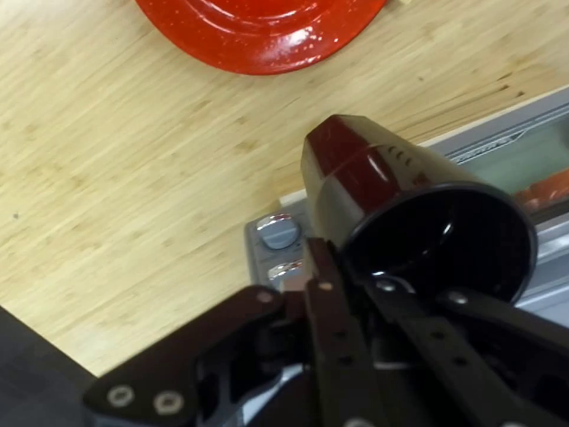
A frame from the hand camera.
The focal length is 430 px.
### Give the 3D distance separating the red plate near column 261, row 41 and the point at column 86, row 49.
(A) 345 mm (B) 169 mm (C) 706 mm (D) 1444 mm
(B) 169 mm

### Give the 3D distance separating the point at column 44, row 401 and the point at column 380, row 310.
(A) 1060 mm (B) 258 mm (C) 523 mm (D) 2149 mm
(D) 2149 mm

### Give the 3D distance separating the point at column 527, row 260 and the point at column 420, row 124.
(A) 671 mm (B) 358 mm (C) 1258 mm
(B) 358 mm

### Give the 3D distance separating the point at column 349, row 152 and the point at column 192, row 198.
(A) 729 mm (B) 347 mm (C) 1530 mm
(B) 347 mm

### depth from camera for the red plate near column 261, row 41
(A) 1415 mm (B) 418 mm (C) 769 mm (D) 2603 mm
(B) 418 mm

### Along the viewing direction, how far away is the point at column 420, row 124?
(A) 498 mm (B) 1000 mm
(A) 498 mm

